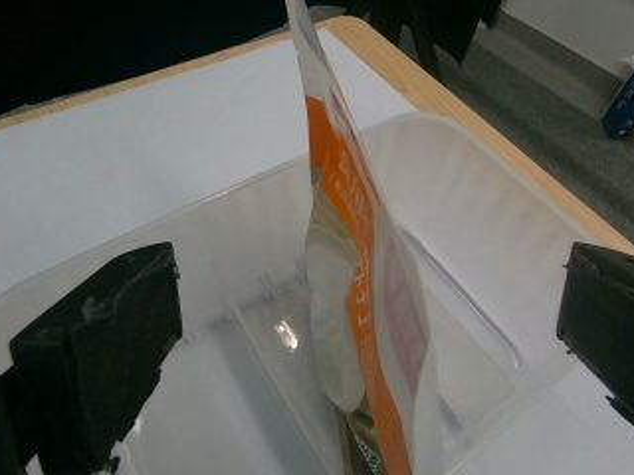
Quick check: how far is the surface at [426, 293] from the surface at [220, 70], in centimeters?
27.1 centimeters
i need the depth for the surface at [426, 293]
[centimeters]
27.0 centimeters
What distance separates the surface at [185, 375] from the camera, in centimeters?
23.7 centimeters
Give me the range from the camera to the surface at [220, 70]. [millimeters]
390 millimeters
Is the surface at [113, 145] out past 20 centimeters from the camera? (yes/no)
Yes
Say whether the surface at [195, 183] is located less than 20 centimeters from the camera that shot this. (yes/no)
No
